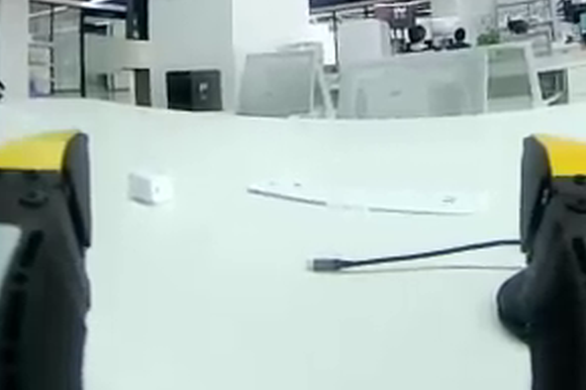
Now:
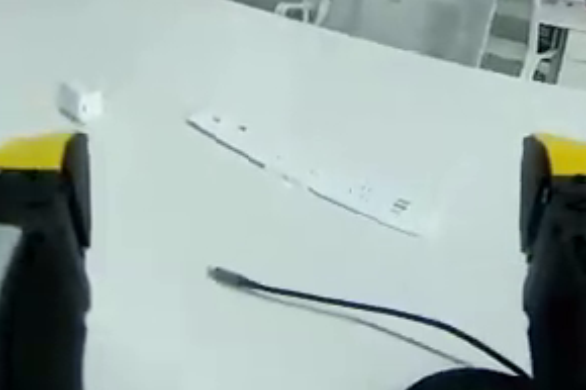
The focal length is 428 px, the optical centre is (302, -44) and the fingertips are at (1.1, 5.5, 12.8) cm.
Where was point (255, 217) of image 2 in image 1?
[330, 231]
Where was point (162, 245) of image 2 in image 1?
[260, 261]
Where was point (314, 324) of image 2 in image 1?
[400, 280]
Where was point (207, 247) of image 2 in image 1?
[294, 256]
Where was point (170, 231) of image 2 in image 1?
[263, 252]
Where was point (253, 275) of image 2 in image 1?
[346, 258]
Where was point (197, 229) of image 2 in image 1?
[281, 249]
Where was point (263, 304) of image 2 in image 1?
[355, 278]
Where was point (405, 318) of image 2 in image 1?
[481, 247]
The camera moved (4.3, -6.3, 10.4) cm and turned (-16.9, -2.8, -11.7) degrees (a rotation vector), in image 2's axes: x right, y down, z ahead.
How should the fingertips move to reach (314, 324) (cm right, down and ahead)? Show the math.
In image 1: (400, 280)
Lens distortion: too large to triangulate
Depth ≈ 19.3 cm
Right of the camera ≈ 0.7 cm
Down from the camera ≈ 23.0 cm
Offset = (right, down, depth) - fingertips = (0.7, 23.0, 19.3) - (1.1, 5.5, 12.8) = (-0.4, 17.5, 6.5) cm
Between the fingers? no
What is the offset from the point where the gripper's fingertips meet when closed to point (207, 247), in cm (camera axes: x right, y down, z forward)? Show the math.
In image 1: (294, 256)
Lens distortion: significant, but it mostly cancels in the depth
With the camera's turn undone = (294, 256) rotated by (16.9, 2.8, 11.7) degrees = (274, 92)
Parallax in y = 92 - 247 = -155 px
Pixels from centre = 92 - (-44) = 136 px
Depth = (focal length × move down - pixels from centre × move ahead) / parallax = (428 × (-6.3) - 136 × 10.4) / (-155) = (-2696.4 - 1414.4) / (-155) = -4110.8 / (-155) = 26.5 cm
Right of the camera ≈ -7.3 cm
Down from the camera ≈ 22.2 cm
Offset = (right, down, depth) - fingertips = (-7.3, 22.2, 26.5) - (1.1, 5.5, 12.8) = (-8.4, 16.7, 13.7) cm
Between the fingers? no
